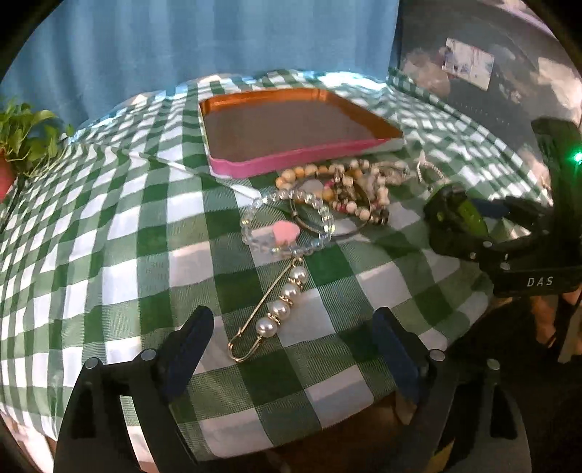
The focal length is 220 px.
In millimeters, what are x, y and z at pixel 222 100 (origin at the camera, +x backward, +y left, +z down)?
(-326, 124, -261)

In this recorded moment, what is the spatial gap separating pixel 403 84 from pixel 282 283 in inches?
29.31

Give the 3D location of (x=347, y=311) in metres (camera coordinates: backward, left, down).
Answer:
(-0.126, -0.033, 0.039)

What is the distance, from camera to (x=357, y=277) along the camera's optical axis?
0.14 m

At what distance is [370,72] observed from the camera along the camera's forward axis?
19.26 inches

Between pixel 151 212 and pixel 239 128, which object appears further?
pixel 239 128

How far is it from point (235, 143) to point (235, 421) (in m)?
0.26

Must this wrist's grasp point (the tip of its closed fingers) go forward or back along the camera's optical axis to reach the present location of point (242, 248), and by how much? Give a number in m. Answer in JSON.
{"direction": "forward", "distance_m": 0.019}

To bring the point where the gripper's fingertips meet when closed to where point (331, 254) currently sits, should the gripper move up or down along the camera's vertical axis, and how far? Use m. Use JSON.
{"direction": "up", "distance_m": 0.029}

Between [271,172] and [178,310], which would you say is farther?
[271,172]

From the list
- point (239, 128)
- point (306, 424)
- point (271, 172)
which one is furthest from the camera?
point (239, 128)

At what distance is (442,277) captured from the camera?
14.2 cm

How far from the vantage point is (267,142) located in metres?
0.24

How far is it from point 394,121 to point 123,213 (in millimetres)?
399

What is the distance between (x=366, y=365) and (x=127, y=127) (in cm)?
50.1

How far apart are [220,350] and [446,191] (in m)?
0.20

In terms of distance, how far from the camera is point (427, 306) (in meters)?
0.13

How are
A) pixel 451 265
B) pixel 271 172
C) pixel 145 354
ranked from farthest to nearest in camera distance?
pixel 271 172
pixel 451 265
pixel 145 354

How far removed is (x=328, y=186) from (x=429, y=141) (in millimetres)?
253

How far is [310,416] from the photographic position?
91mm

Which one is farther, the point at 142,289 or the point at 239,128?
the point at 239,128

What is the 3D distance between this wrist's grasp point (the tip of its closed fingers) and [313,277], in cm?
2.2

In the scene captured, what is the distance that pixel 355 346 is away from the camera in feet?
0.37

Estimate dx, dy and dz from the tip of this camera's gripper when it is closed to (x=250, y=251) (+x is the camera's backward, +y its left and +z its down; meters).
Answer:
(-0.018, 0.027, -0.031)

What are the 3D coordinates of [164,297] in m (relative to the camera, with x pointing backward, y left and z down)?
(-0.124, 0.081, 0.033)

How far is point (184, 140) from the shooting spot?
9.07 inches

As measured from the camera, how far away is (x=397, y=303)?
130 mm
